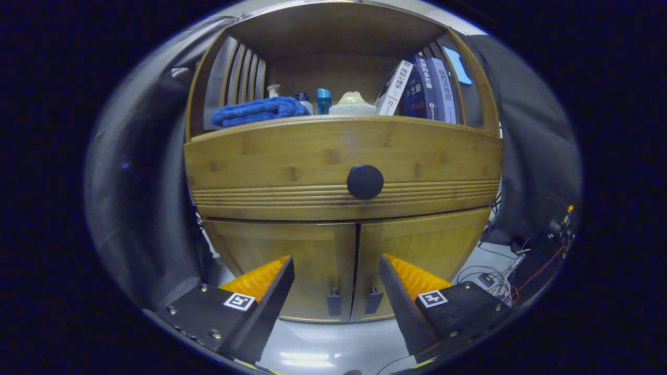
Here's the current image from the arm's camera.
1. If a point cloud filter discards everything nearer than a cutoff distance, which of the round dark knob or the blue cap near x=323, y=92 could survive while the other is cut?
the blue cap
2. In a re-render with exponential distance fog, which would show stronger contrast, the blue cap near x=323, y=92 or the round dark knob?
the round dark knob
